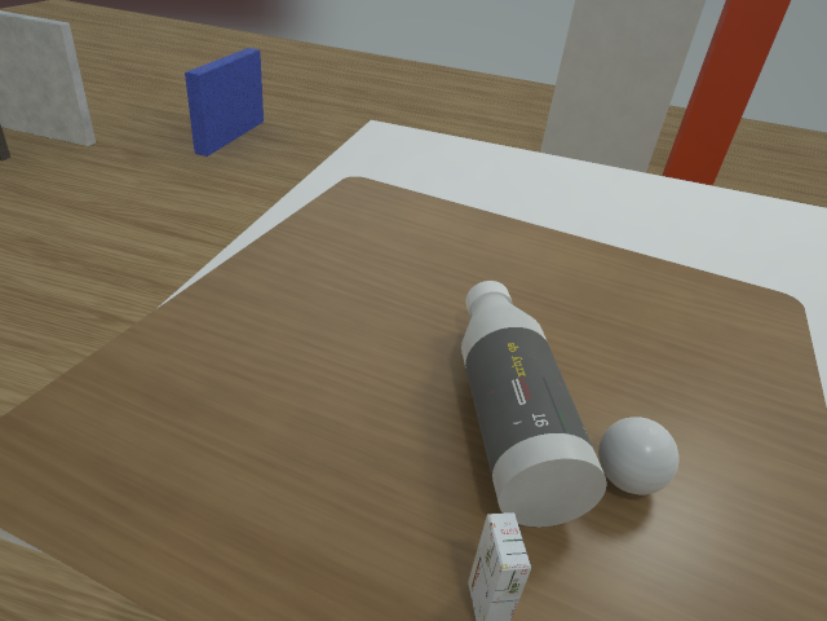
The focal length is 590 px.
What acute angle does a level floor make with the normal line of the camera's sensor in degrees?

Roughly 36°

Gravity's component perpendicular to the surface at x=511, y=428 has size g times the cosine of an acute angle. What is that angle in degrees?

Roughly 45°

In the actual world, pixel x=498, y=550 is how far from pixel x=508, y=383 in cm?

Roughly 10.0 cm

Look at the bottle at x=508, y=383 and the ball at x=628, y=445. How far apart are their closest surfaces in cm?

Roughly 1.1 cm

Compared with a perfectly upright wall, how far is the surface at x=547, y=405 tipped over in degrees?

Roughly 88°

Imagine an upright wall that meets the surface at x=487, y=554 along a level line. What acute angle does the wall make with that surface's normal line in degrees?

Roughly 90°

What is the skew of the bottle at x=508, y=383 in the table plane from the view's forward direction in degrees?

Roughly 9°

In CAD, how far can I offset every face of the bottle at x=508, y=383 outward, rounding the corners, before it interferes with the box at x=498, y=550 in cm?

Roughly 2.7 cm

